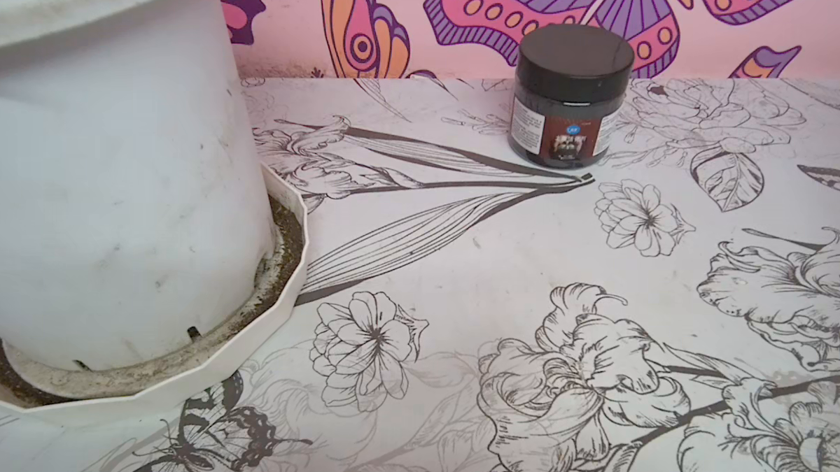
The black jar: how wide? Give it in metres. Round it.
0.06 m

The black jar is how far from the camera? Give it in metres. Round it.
0.27 m

